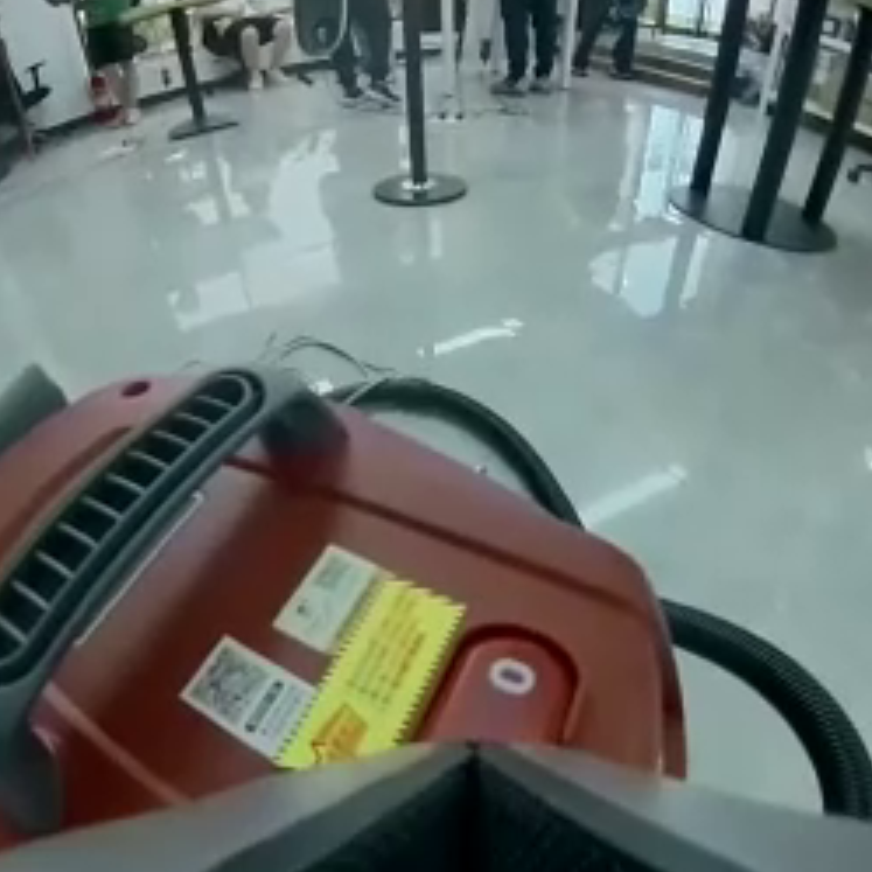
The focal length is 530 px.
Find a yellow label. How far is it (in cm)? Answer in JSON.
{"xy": [383, 674], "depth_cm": 13.3}
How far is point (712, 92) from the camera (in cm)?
134.3
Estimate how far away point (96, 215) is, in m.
1.630
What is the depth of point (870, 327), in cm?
105.5
